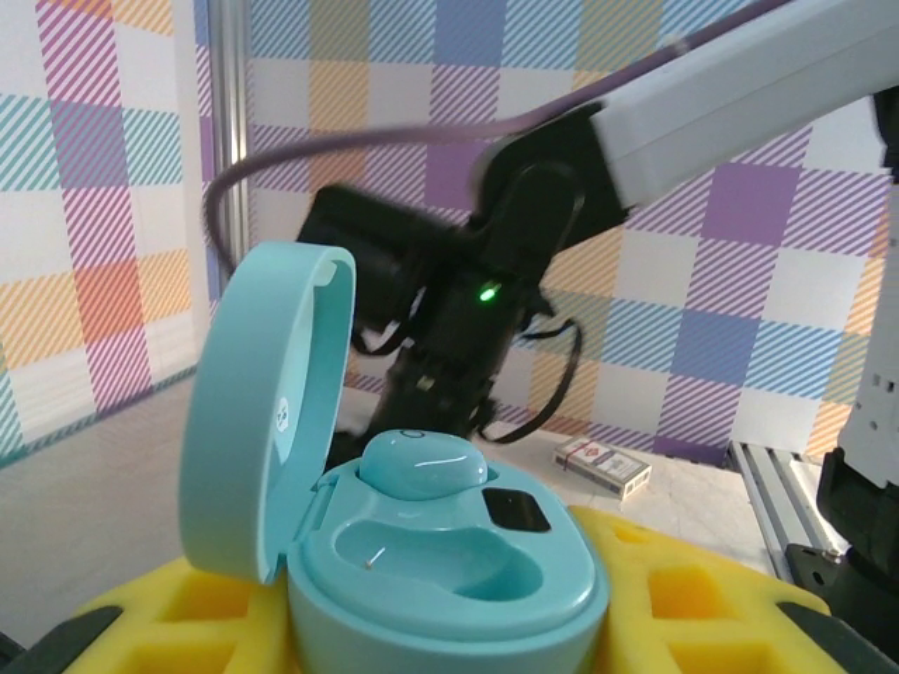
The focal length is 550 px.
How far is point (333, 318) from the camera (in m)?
0.090
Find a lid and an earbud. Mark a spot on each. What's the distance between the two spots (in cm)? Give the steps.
Lid: pixel (273, 361), depth ≈ 5.4 cm
Earbud: pixel (408, 464), depth ≈ 8.3 cm
Offset in the image plane ≈ 2.0 cm
Depth offset = 8.3 - 5.4 = 2.9 cm
Distance = sqrt(offset in the image plane^2 + depth offset^2) = sqrt(2.0^2 + 2.9^2) = 3.5 cm
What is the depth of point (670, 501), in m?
0.567
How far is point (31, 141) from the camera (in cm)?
54.2
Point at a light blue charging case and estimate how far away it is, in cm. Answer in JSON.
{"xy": [431, 558], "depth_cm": 6.9}
